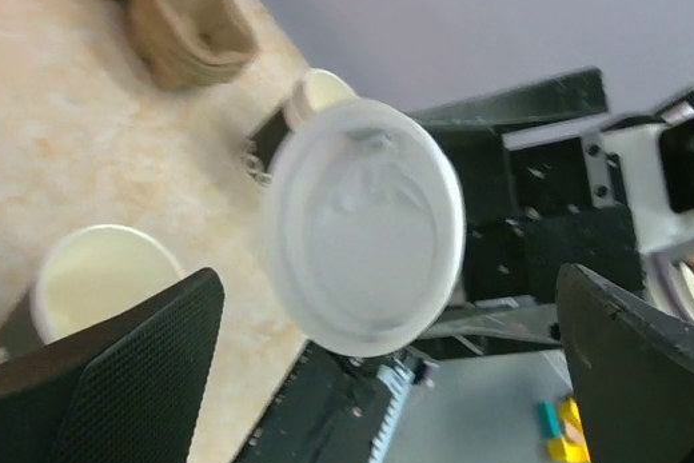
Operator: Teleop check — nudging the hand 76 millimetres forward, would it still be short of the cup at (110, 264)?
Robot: yes
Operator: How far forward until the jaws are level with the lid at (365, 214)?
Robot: The lid at (365, 214) is 4.5 centimetres ahead.
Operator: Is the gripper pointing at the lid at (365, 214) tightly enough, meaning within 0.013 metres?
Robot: no
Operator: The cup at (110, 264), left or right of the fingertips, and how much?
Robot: About 17.0 centimetres left.
